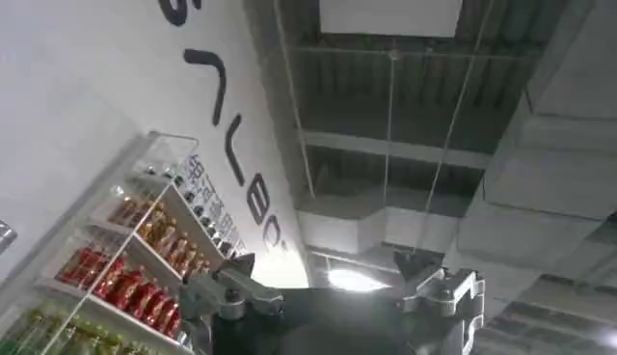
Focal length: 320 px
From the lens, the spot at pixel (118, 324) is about 68.8 in away.
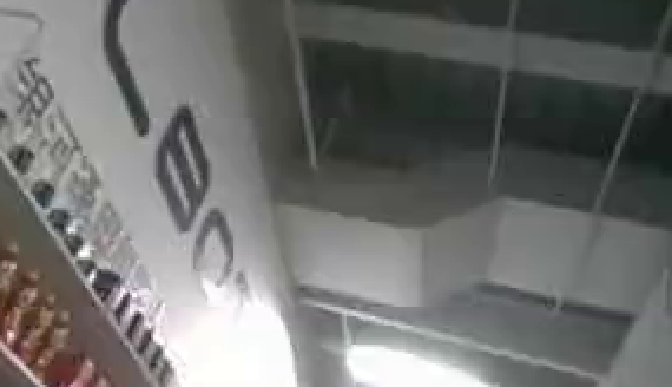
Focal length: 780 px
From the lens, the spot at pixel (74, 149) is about 116.4 in away.
